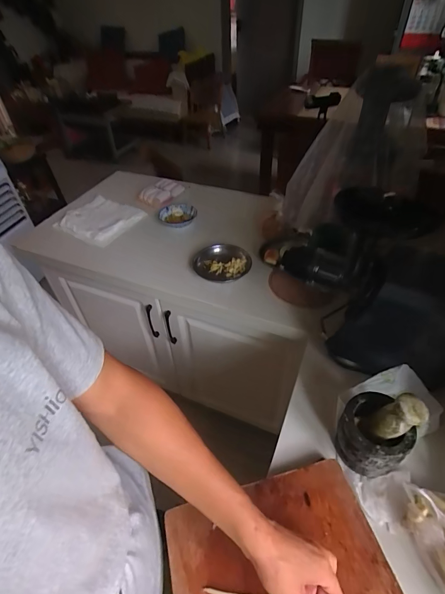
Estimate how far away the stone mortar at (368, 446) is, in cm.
52.2
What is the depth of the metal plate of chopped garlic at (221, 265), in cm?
89.3
